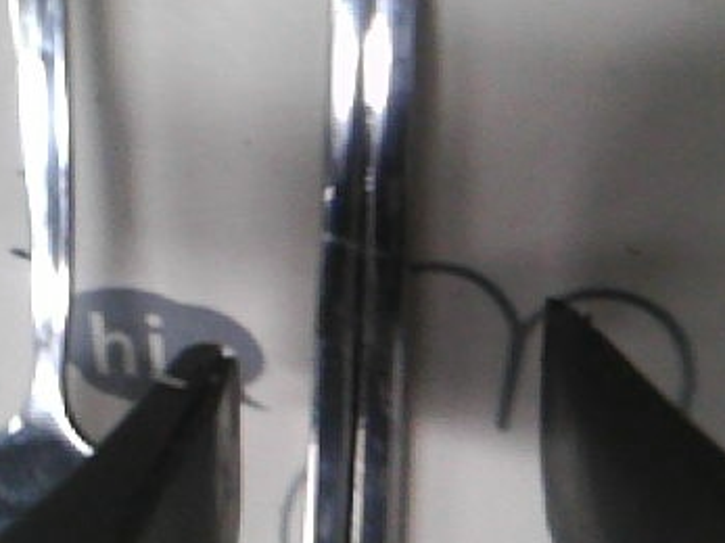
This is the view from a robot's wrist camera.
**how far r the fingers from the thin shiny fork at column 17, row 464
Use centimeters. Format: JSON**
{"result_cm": 5.9}

